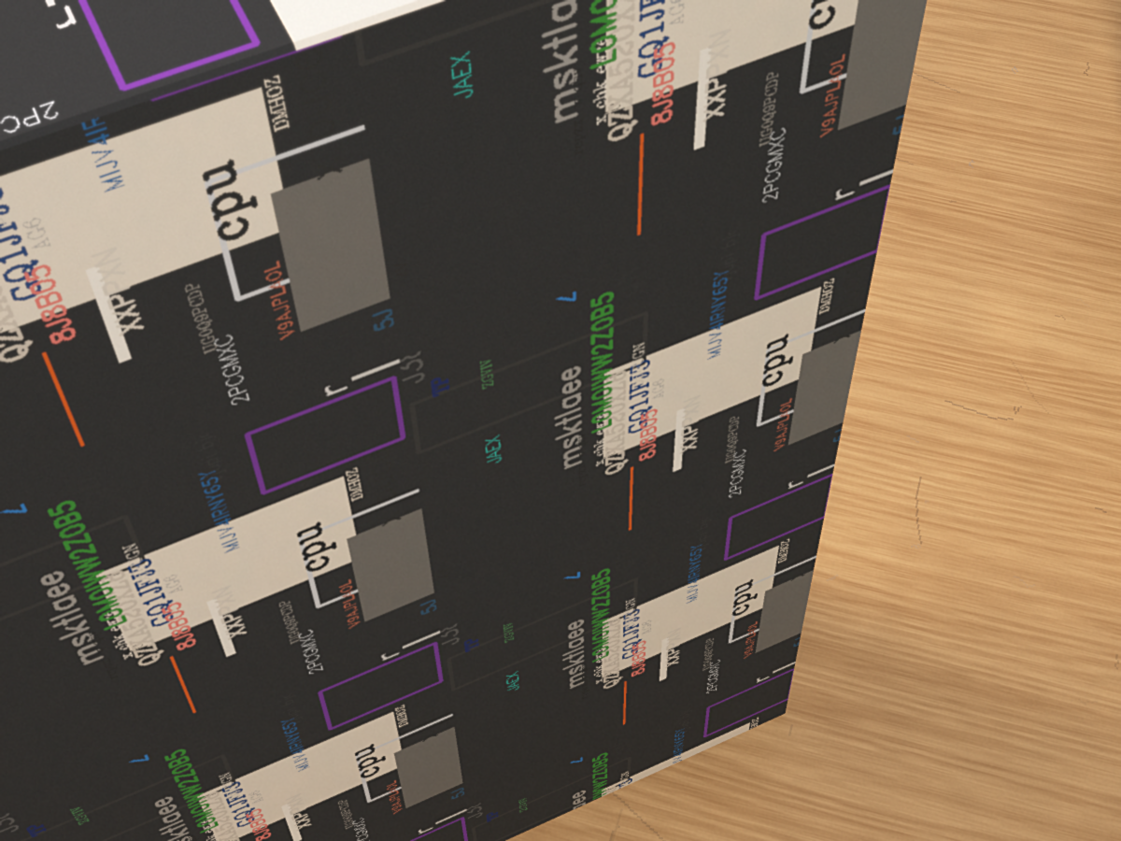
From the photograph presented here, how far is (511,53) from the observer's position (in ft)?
0.852

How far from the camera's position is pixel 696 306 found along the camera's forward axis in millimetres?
331

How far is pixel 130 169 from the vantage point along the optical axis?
24.4 cm

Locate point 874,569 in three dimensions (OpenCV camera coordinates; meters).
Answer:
(0.091, 0.043, 0.536)

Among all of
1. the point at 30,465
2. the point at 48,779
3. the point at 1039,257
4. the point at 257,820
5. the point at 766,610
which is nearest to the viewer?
the point at 30,465

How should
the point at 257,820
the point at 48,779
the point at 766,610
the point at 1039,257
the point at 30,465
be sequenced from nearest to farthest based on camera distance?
the point at 30,465
the point at 48,779
the point at 257,820
the point at 766,610
the point at 1039,257

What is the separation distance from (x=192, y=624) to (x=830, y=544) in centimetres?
25.0

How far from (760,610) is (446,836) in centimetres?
10.1

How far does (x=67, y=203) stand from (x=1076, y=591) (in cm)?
36.6

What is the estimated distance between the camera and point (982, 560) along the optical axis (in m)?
0.537

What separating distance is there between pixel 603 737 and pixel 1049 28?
335 mm

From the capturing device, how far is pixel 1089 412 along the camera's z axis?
56.6 centimetres

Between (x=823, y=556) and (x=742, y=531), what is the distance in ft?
0.443

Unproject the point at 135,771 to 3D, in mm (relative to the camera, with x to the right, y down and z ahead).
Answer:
(-86, 71, 372)

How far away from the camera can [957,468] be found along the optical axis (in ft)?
1.822

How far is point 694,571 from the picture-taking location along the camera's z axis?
415mm

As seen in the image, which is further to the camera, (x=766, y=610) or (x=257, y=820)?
(x=766, y=610)

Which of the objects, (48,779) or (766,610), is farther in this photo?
(766,610)

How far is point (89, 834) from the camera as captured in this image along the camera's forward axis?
0.384 meters

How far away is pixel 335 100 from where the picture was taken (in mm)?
251

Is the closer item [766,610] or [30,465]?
[30,465]

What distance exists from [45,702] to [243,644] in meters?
0.038

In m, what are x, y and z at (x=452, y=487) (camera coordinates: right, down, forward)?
(-0.020, 0.012, 0.342)
